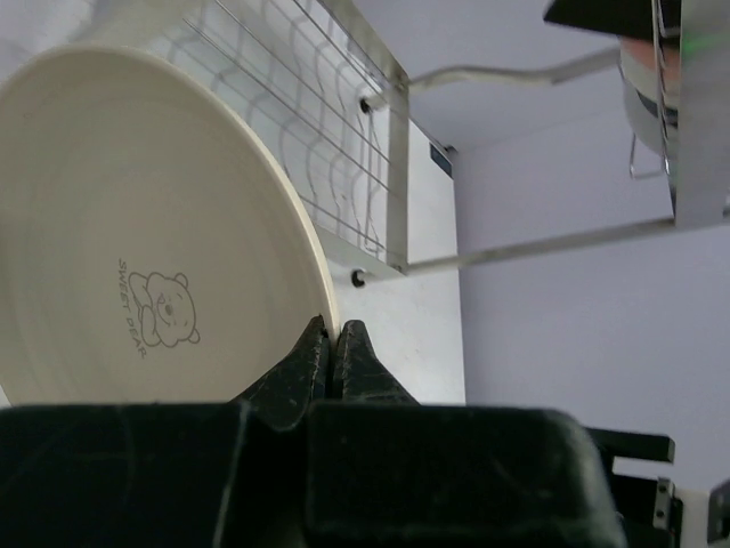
Which one's further back, point <403, 340> or point <185, 240>?

Point <403, 340>

Please determine whether point <168, 263> is closer to the camera than point <429, 21>.

Yes

In terms of distance from the camera, by what margin does point <663, 414> exceed point <252, 35>?

~0.245 metres

does the camera sit more than 0.09 metres from point <251, 282>

Yes

